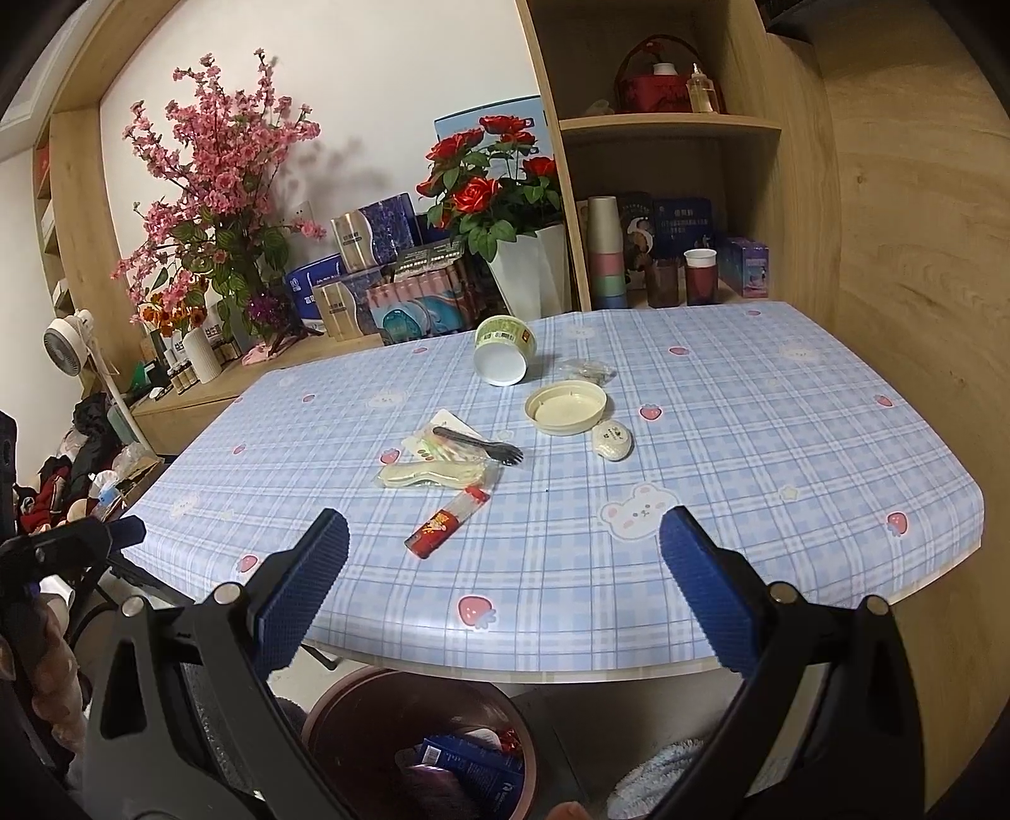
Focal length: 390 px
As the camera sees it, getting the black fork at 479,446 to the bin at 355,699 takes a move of 152 millimeters to the left, 307 millimeters down and 68 millimeters back.
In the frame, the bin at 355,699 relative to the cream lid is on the left.
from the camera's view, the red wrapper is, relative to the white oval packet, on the left.
